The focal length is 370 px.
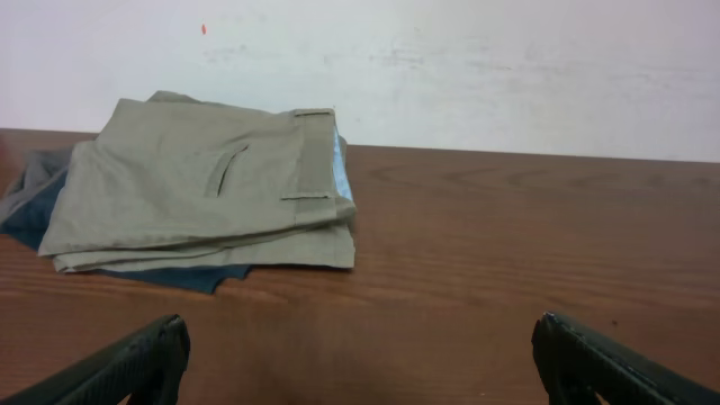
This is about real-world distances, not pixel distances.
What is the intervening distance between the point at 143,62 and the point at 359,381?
0.550m

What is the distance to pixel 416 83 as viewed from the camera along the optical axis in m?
0.567

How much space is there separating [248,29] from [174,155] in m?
0.243

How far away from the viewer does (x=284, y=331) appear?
0.951 feet

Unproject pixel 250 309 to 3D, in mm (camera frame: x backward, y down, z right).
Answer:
(-306, 90, -95)

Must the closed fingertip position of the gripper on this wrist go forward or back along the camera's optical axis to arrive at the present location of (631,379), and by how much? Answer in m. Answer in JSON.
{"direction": "back", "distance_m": 0.032}

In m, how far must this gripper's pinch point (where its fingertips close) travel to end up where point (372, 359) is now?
0.197

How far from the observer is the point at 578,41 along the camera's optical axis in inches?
21.30

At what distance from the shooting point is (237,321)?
0.969 feet

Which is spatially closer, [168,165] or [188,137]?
[168,165]

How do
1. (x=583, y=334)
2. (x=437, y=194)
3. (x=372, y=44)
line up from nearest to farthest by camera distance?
(x=583, y=334) < (x=437, y=194) < (x=372, y=44)

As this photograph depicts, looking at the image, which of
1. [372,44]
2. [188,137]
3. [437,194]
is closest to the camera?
[188,137]

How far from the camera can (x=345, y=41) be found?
21.02 inches

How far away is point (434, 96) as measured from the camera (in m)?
0.578

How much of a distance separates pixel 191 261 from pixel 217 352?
9.7cm

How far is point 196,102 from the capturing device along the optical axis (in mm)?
494

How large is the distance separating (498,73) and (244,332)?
51.0cm

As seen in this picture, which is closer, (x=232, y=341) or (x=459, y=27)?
(x=232, y=341)

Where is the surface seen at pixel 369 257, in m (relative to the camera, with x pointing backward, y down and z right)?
(-0.374, 0.055, 0.007)

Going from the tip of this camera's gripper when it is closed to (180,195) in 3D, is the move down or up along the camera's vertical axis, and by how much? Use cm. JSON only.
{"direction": "up", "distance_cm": 4.1}

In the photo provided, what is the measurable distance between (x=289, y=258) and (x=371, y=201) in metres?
0.160

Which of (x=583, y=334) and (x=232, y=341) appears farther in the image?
(x=232, y=341)

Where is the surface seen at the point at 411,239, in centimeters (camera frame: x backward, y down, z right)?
(-40.4, 3.9, 5.3)

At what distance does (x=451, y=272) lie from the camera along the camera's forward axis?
362mm

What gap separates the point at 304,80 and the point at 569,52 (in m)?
0.406

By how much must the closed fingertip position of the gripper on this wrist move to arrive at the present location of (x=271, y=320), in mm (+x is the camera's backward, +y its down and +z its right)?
(-203, 62, -74)

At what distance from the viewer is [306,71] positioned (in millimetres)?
554
